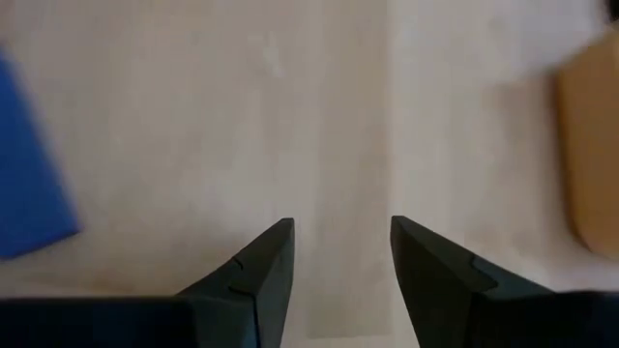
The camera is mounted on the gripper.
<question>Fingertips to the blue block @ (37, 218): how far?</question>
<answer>~10.7 centimetres</answer>
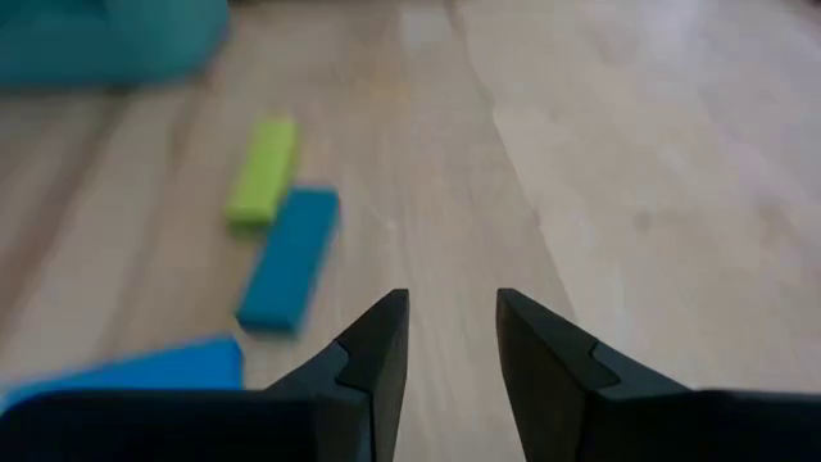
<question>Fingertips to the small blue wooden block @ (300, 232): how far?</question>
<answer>~10.3 centimetres</answer>
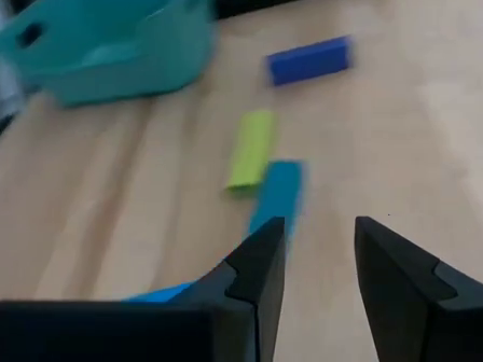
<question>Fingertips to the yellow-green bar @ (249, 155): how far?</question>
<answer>~14.7 centimetres</answer>
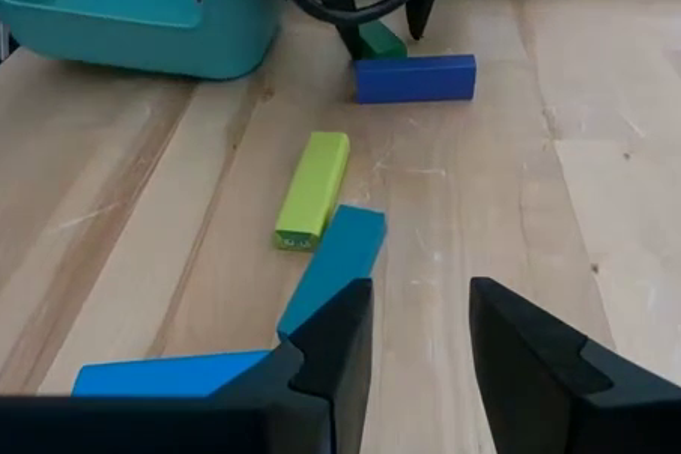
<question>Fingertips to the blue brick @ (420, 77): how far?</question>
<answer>~22.5 centimetres</answer>
